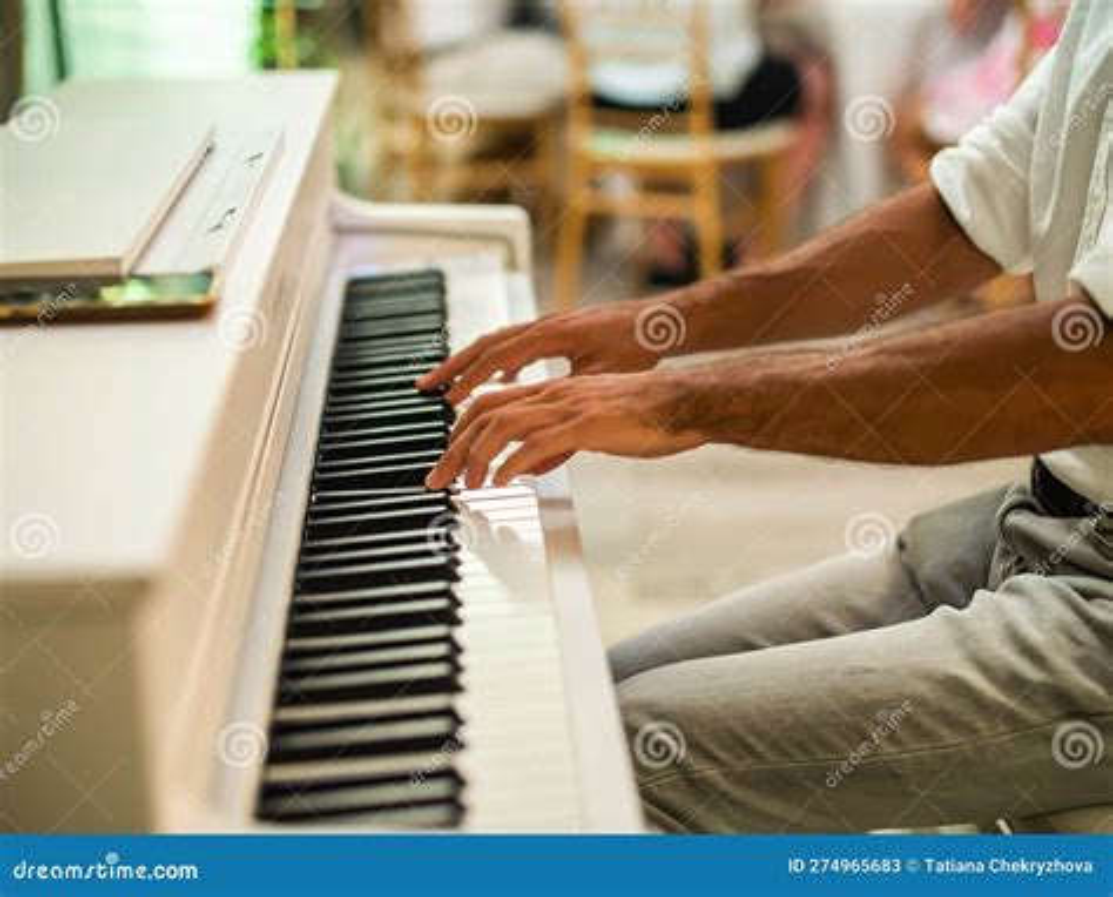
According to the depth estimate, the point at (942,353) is 1.56 metres from the camera.
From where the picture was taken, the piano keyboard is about 1.53 metres away.
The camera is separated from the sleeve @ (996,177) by 1.81 metres.
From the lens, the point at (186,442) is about 1.37 metres away.
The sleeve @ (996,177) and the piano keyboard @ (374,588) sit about 0.65 metres from each other.
